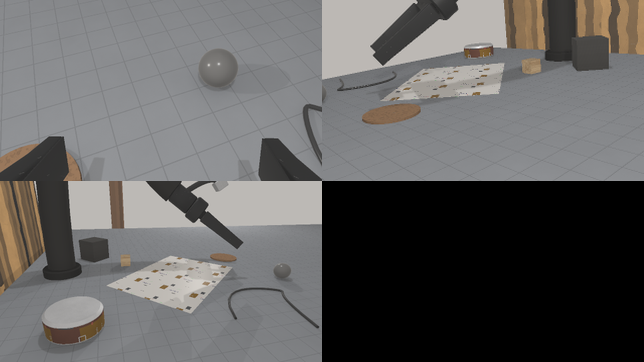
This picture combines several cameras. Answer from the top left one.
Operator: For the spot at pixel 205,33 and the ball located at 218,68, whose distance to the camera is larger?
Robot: The spot at pixel 205,33 is further away.
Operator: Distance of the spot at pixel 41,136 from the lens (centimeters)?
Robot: Close to 23.3cm.
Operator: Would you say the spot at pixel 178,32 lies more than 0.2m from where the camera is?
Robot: Yes
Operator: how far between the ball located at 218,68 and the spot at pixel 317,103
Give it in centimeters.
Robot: ~11.0cm
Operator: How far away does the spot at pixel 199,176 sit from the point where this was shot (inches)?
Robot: Roughly 8.2in from the viewpoint.
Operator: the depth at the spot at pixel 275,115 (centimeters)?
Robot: I'd say 23.8cm.
